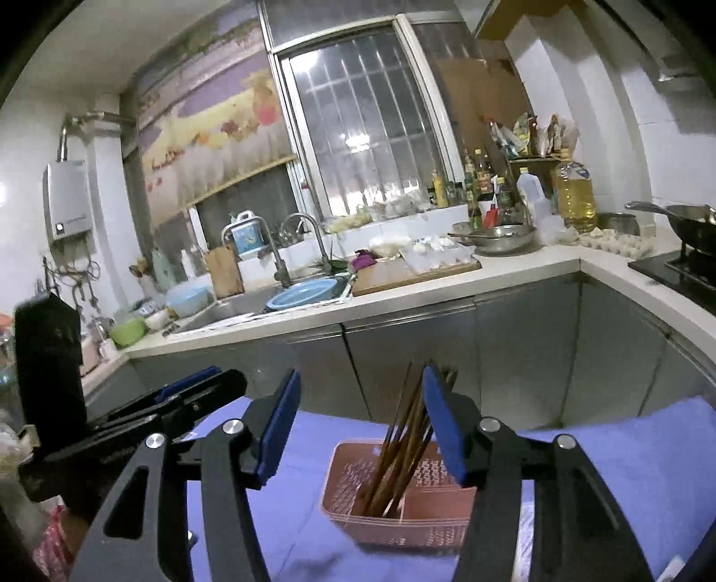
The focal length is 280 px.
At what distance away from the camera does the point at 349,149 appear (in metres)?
1.279

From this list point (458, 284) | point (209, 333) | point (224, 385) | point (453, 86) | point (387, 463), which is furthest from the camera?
point (453, 86)

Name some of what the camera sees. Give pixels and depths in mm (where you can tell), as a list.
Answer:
- blue cloth (627,452)
- oil jug (574,197): 709 mm
- pink slotted basket (402,532): 206 mm

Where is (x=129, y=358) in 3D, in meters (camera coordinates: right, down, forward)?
(-1.139, 0.262, 0.985)

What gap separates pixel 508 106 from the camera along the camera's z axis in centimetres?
95.3

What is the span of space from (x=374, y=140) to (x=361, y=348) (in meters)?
1.099

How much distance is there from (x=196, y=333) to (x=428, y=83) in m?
1.508

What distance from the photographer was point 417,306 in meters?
0.732

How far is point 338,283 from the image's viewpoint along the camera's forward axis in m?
1.002

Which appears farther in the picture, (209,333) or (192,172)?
(192,172)

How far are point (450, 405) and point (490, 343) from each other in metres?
0.751

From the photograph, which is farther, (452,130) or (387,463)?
(452,130)

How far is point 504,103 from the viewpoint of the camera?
952mm

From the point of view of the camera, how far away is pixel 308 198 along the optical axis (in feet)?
4.074

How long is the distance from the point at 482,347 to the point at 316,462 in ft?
1.906

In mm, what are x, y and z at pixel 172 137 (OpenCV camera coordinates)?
(-1136, -1014, 1130)

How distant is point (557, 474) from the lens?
5.4 centimetres

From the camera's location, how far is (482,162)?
105.2cm
